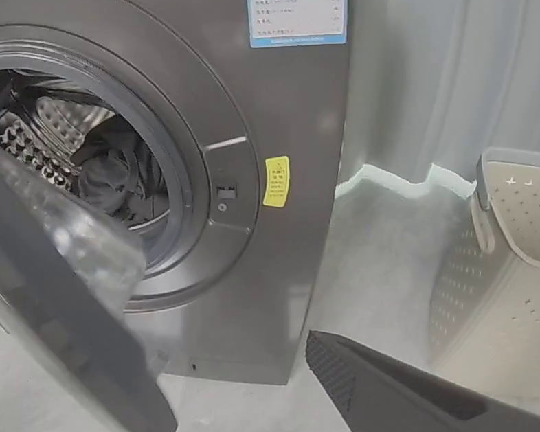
closest to cam between point (96, 148) and point (433, 147)? Use a full sentence. Answer: For point (96, 148) versus point (433, 147), closer to the camera is point (96, 148).
closest to cam between point (21, 18) and point (430, 260)? Use a full sentence. Answer: For point (21, 18) versus point (430, 260), closer to the camera is point (21, 18).
closest to cam between point (310, 183) and point (241, 387)? Use a full sentence. Answer: For point (310, 183) versus point (241, 387), closer to the camera is point (310, 183).
Distance between point (433, 147) and point (241, 387) please
Measure in inches. Use a full sentence. Answer: The distance of point (433, 147) from point (241, 387) is about 30.9 in.
Work out how far point (339, 244) is from the camera's viewpoint. Measure in inches. Use a full sentence. Answer: The estimated depth of point (339, 244) from the camera is 36.4 in.
I want to know how far point (96, 148) is from point (430, 260). Measure in inches. Use a full sentence. Answer: A straight line from point (96, 148) to point (430, 260) would be 31.0 in long.
Between point (339, 244) and point (21, 18), what's the distance? Measure in inches. Use a full sentence. Answer: Going straight from point (339, 244) to point (21, 18) covers 32.8 in.
